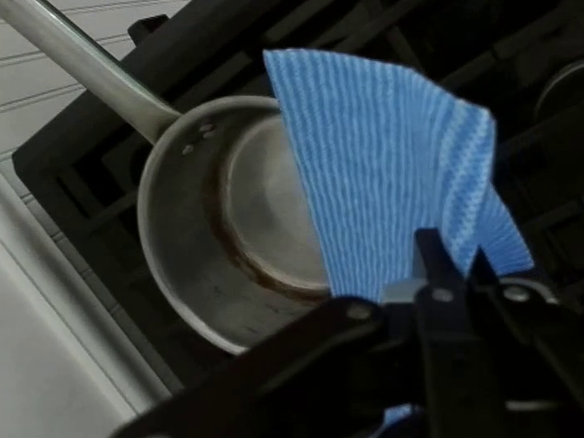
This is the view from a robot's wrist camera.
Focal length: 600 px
Point (290, 212) and the handle at pixel (51, 33): distance in mm? Just the number.
180
Could you check which is nearer to the camera, the handle at pixel (51, 33) or point (381, 414)?
point (381, 414)
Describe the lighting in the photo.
Dim, with dark shadowy areas
What's the distance to point (290, 212) from the camera position in mm? Just the number.
414
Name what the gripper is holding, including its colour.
A blue cloth
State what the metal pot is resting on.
A black stove grate
